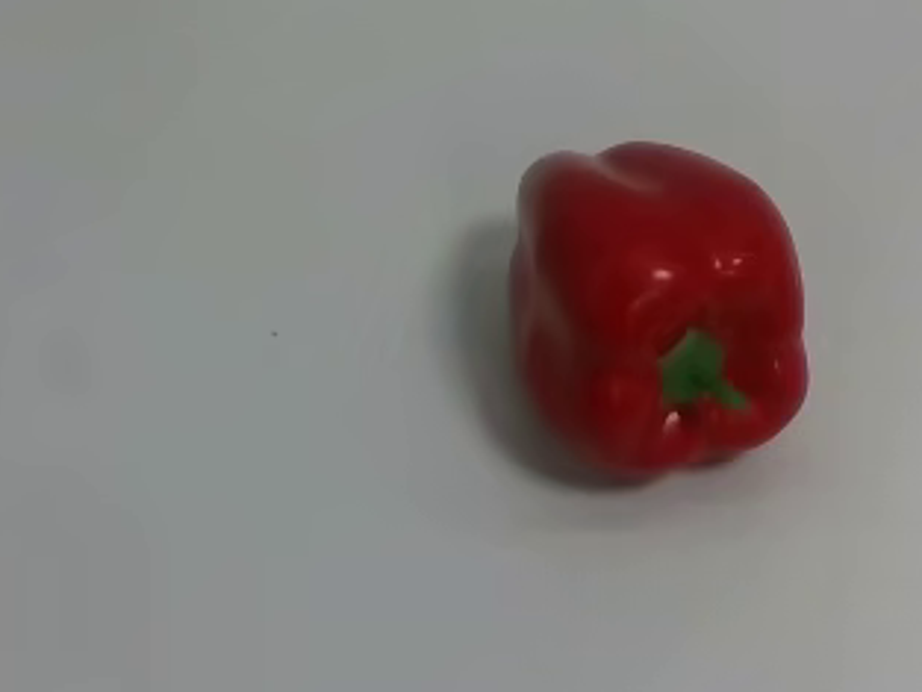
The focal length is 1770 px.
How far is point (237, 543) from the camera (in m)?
0.440
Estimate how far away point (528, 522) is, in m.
0.446
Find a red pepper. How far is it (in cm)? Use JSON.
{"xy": [658, 307], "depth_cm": 42.0}
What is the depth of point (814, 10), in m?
0.569
